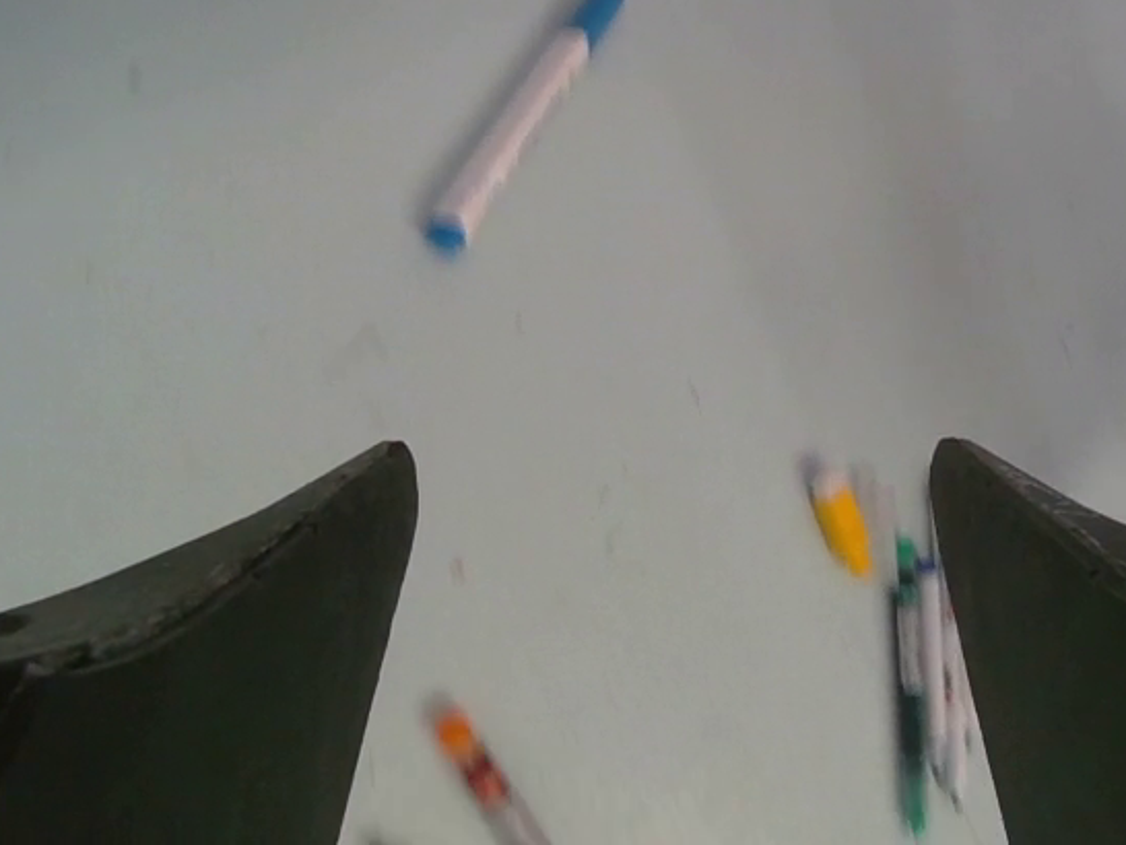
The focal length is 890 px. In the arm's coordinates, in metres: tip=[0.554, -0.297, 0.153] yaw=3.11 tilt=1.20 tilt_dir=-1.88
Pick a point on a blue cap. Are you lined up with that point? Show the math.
Blue cap: pixel (601, 5)
Spot straight below the gripper: (418, 502)
Gap right in the image ≈ 0.050 m
Gap up in the image ≈ 0.175 m
Image right, in the arm's axes = (cos(yaw), sin(yaw)) = (cos(3.11), sin(3.11)) = (-1.000, 0.032)
Image up, in the arm's axes = (-sin(yaw), cos(yaw)) = (-0.032, -1.000)
Move = gap right × image right + gap up × image up = 0.050 × (-1.000, 0.032) + 0.175 × (-0.032, -1.000) = (-0.056, -0.173) m
Goal = tip + move = (0.554, -0.297) + (-0.056, -0.173) = (0.498, -0.470) m
Length of the move = √((-0.056)² + (-0.173)²) = 0.182 m
Lined up (within 0.02 m)? 0.182 ≥ 0.02, so no
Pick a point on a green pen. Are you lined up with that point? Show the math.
Green pen: pixel (910, 710)
Spot straight below the gripper: (418, 502)
Gap right in the image ≈ 0.204 m
Gap up in the image ≈ -0.077 m
Image right, in the arm's axes = (cos(yaw), sin(yaw)) = (cos(3.11), sin(3.11)) = (-1.000, 0.032)
Image up, in the arm's axes = (-sin(yaw), cos(yaw)) = (-0.032, -1.000)
Move = gap right × image right + gap up × image up = 0.204 × (-1.000, 0.032) + (-0.077) × (-0.032, -1.000) = (-0.202, 0.084) m
Goal = tip + move = (0.554, -0.297) + (-0.202, 0.084) = (0.352, -0.213) m
Length of the move = √((-0.202)² + 0.084²) = 0.219 m
Lined up (within 0.02 m)? 0.219 ≥ 0.02, so no
